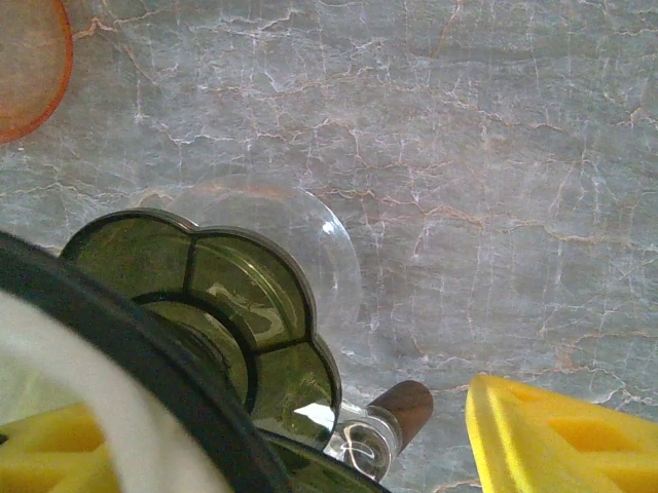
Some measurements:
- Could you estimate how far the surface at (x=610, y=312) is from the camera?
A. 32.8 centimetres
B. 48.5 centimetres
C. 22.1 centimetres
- C. 22.1 centimetres
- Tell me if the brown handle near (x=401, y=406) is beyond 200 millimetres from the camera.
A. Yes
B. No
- B. No
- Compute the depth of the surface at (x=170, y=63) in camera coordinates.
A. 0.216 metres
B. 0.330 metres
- A. 0.216 metres
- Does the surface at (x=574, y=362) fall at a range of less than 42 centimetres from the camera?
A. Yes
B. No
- A. Yes
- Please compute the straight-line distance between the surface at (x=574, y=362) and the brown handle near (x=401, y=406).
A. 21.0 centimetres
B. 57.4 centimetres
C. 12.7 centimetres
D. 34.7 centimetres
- C. 12.7 centimetres
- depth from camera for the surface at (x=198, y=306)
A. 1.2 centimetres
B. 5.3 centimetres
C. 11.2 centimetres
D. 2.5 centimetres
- C. 11.2 centimetres
